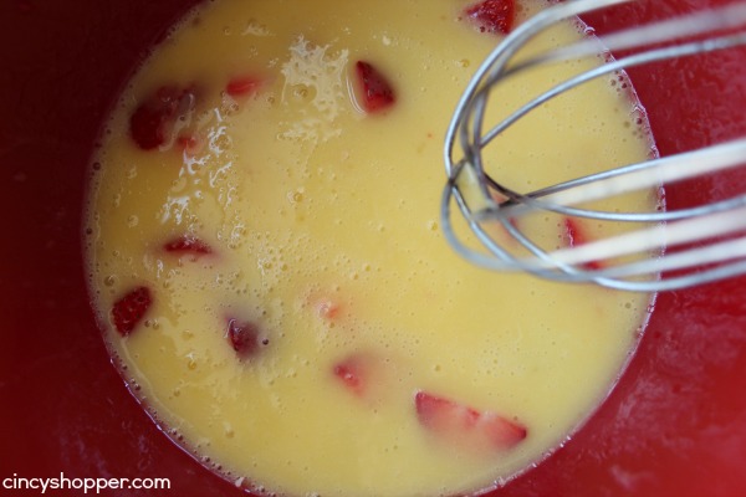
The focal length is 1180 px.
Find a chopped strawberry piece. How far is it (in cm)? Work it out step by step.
Position in the image: (466, 425)
Edges: (415, 408), (520, 441)
Size in the image = sqrt((520 - 415)^2 + (441 - 408)^2) = 110 px
True size: about 2.8 cm
Distance from the camera = focal length * true size / size in the image = 1180 * 2.8 / 110 = 30.0 cm
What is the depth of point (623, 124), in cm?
31.1
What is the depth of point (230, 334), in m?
0.303
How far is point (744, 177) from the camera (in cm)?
29.7
